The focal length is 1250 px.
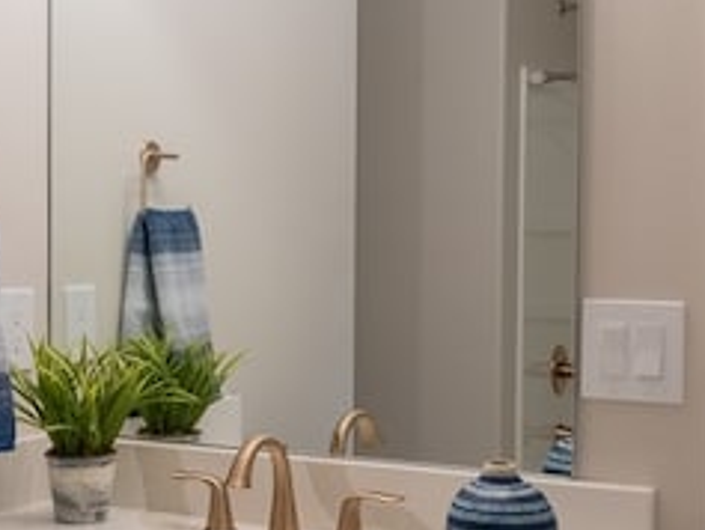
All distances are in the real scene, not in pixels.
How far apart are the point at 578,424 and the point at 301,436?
407 mm

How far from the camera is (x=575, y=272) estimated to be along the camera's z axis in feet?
5.14

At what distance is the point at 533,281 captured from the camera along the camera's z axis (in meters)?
1.60

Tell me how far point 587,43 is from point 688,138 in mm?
173

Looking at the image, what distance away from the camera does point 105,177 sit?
6.24 ft

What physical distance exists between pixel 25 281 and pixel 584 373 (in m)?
0.85

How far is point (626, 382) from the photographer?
1535 mm

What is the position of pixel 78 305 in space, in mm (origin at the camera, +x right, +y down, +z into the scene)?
(-424, 62, 1912)

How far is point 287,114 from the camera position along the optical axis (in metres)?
1.81

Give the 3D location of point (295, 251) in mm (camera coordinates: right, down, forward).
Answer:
(-82, -19, 1786)

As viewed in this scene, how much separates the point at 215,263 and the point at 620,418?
2.13 ft

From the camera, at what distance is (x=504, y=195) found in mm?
1622

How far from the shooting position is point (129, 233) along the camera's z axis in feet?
6.23

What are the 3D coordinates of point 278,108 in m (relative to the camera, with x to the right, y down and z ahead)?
(-0.11, -0.23, 1.82)

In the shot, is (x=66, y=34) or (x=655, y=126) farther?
(x=66, y=34)

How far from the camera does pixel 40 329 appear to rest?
189 cm

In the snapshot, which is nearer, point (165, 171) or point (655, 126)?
point (655, 126)

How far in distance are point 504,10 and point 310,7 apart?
303 millimetres

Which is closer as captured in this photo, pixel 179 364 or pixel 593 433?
pixel 593 433

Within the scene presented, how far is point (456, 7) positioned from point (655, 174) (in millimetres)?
356

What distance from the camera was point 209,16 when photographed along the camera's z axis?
1876 mm
